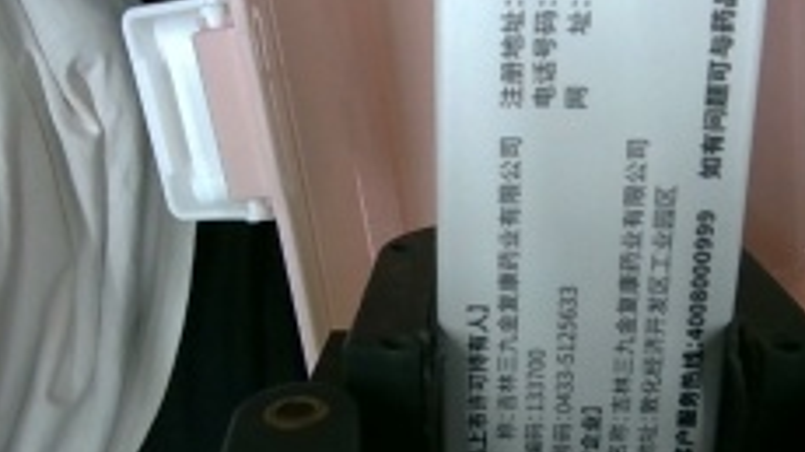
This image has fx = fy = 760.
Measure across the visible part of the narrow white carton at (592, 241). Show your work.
Actual size ~ 2.9 cm
Edge pixels: (442, 241), (740, 241)
Apparent size = 740 - 442 = 298 px
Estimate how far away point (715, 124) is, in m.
0.069
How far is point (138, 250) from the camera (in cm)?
33.7
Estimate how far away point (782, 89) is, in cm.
25.9
